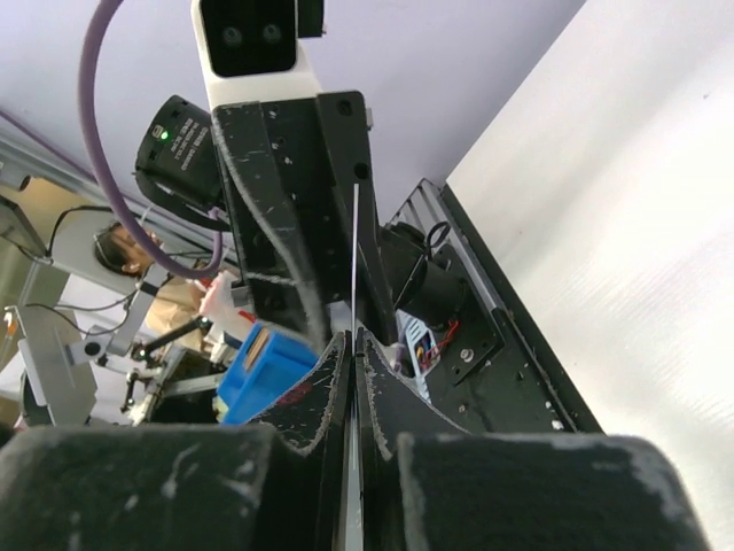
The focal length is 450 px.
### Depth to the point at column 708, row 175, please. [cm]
approx. 32.1 centimeters

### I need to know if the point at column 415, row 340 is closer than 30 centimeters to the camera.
no

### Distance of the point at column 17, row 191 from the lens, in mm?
approx. 677 millimeters

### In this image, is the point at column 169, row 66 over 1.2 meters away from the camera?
no

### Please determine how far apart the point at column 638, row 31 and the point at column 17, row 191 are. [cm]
approx. 84.9 centimeters

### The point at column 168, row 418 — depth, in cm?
approx. 271.9 centimeters

